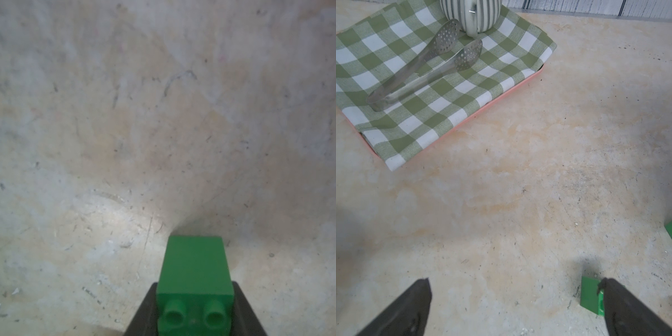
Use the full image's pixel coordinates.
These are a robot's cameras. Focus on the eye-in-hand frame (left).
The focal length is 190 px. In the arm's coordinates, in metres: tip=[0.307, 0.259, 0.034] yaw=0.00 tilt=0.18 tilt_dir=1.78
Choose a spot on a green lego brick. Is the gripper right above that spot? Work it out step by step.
Green lego brick: pixel (194, 270)
Where the gripper would land: (197, 286)
Error right in the image ≈ -0.002 m
Error up in the image ≈ 0.014 m
Image right, in the arm's axes = (cos(yaw), sin(yaw)) = (cos(0.00), sin(0.00)) = (1.000, 0.000)
Image up, in the arm's axes = (-sin(yaw), cos(yaw)) = (0.000, 1.000)
Move = error right × image right + error up × image up = -0.002 × (1.000, 0.000) + 0.014 × (0.000, 1.000) = (-0.002, 0.014) m
Target = tip + move = (0.307, 0.259) + (-0.002, 0.014) = (0.305, 0.273) m
Distance to move = √((-0.002)² + 0.014²) = 0.014 m
Lined up (within 0.02 m)? 0.014 < 0.02, so yes
